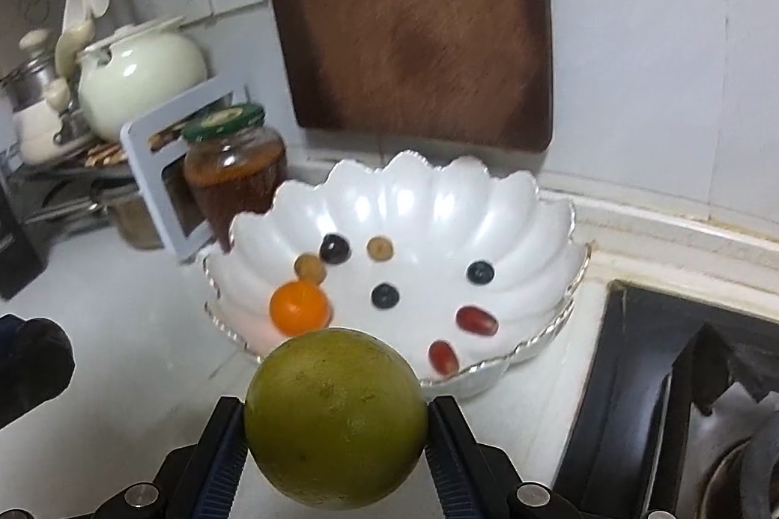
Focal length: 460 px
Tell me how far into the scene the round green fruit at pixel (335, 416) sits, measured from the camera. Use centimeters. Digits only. 9.8
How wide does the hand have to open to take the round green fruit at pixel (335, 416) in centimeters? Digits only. 4.5
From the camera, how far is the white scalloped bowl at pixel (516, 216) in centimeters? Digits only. 37.3
